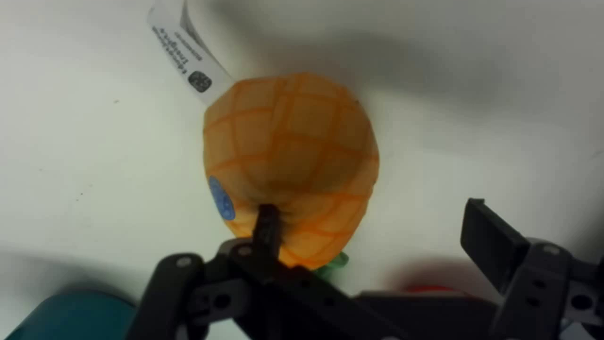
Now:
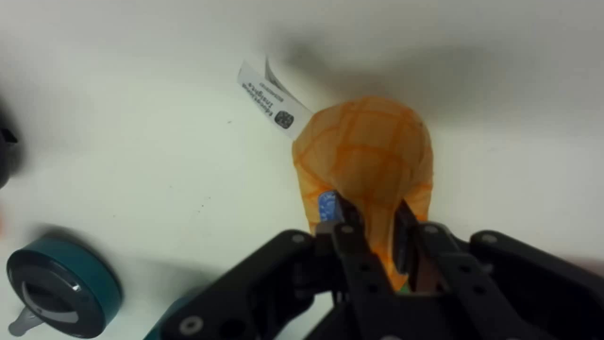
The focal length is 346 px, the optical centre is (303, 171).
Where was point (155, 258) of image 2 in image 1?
[21, 251]
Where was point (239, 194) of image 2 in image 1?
[125, 183]
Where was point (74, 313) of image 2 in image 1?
out of view
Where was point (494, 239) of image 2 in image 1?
on the gripper
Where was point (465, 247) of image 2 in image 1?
on the gripper
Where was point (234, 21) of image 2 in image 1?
out of view
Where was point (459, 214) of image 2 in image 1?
hidden
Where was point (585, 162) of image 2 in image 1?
[462, 173]
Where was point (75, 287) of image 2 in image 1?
out of view
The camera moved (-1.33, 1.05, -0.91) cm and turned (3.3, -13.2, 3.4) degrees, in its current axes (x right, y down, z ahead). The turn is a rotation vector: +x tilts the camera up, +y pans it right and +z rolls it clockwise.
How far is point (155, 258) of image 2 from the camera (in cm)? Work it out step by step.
Same point in image 1: (21, 251)
Lens distortion: small
Corrected for the turn = (21, 251) rotated by (-3.3, 13.2, -3.4) degrees = (136, 272)
Shift in x = 136 - 155 = -19 px
Pixels from centre = 136 - 303 = -167 px
Depth = (focal length * move right - pixels from centre * move ahead) / shift = (346 * (-1.33) - (-167) * (-0.91)) / (-19) = (-460.18 - 151.97) / (-19) = -612.15 / (-19) = 32.2 cm
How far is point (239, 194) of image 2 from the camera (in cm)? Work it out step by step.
Same point in image 1: (125, 183)
Lens distortion: small
Corrected for the turn = (125, 183) rotated by (-3.3, 13.2, -3.4) degrees = (218, 209)
Shift in x = 218 - 239 = -21 px
Pixels from centre = 218 - 303 = -85 px
Depth = (focal length * move right - pixels from centre * move ahead) / shift = (346 * (-1.33) - (-85) * (-0.91)) / (-21) = (-460.18 - 77.35) / (-21) = -537.53 / (-21) = 25.6 cm
